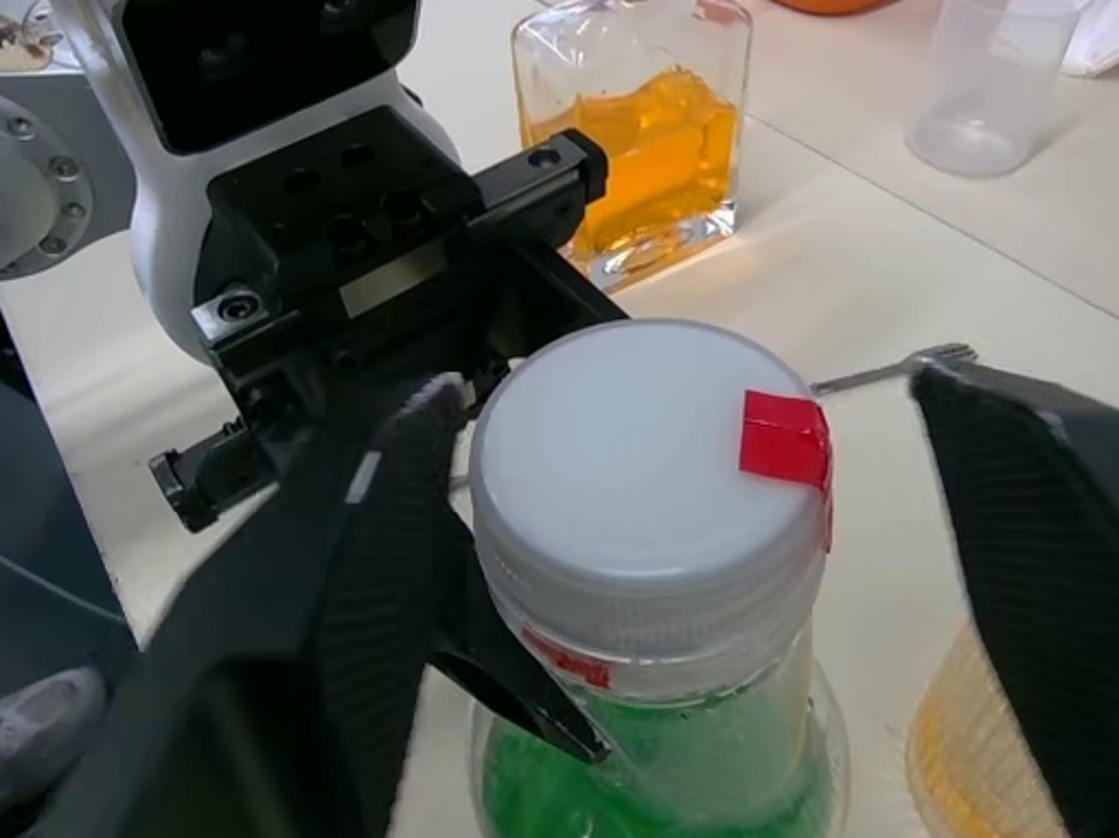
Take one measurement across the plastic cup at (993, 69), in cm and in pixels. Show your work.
Actual span ≈ 6.6 cm
Edge pixels: (935, 50), (1054, 89)
Span in the image = √((1054 - 935)² + (89 - 50)²) = 125 px
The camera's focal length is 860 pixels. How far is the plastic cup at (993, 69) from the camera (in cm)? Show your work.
Depth = focal length × actual span / span in the image = 860 × 6.6 / 125 = 45.4 cm
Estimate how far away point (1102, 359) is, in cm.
36.1
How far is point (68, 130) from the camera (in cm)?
18.0
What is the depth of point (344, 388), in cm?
14.0
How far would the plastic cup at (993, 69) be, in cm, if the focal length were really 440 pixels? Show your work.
Depth = focal length × actual span / span in the image = 440 × 6.6 / 125 = 23.2 cm
